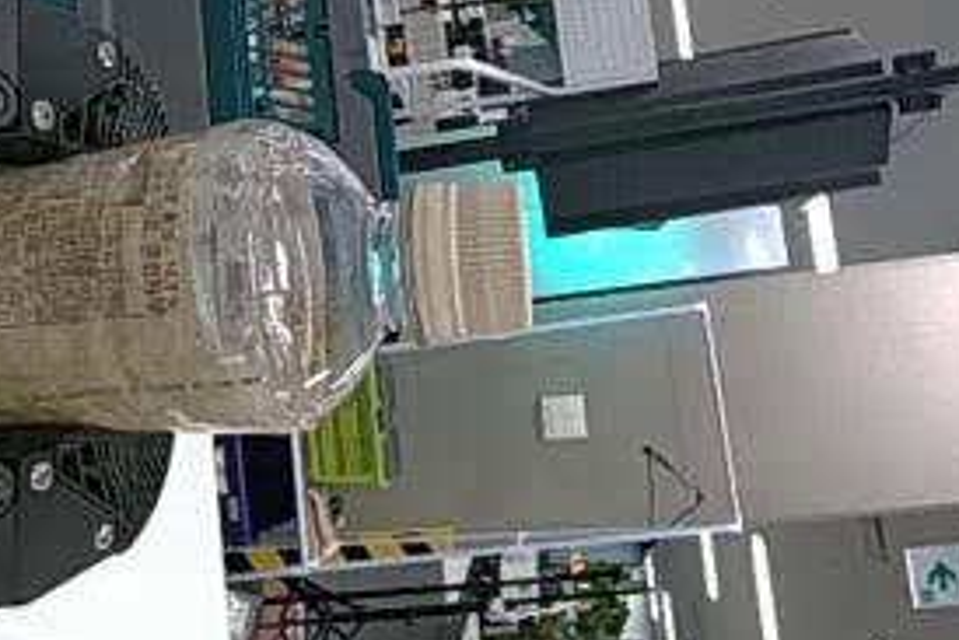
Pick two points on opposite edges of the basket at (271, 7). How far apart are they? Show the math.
Actual size ≈ 9.3 cm
Edges: (204, 14), (323, 3)
Size in the image = √((323 - 204)² + (14 - 3)²) = 120 px
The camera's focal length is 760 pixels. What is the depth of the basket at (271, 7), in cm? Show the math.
Depth = focal length × actual size / size in the image = 760 × 9.3 / 120 = 58.9 cm
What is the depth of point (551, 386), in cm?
223.2
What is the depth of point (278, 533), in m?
2.28
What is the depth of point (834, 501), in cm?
208.2
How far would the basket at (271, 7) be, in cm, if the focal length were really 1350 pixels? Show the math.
Depth = focal length × actual size / size in the image = 1350 × 9.3 / 120 = 104.6 cm
